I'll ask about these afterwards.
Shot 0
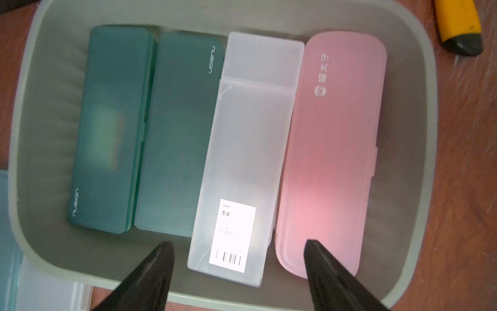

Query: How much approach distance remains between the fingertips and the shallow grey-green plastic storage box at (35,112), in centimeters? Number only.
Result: 10.2
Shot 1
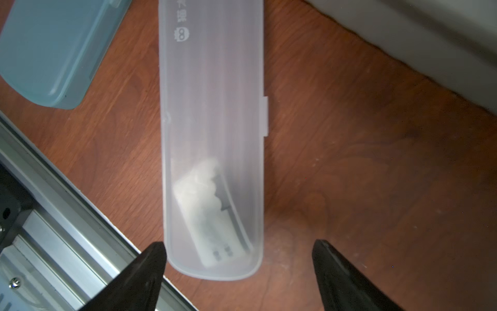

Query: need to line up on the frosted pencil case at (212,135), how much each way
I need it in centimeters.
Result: left 2.2 and up 4.3
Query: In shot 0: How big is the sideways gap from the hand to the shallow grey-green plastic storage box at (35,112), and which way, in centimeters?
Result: left 20.1
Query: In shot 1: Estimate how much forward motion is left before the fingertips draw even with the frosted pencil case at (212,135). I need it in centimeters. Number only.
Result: 5.5
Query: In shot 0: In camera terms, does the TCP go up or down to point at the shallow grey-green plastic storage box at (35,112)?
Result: up
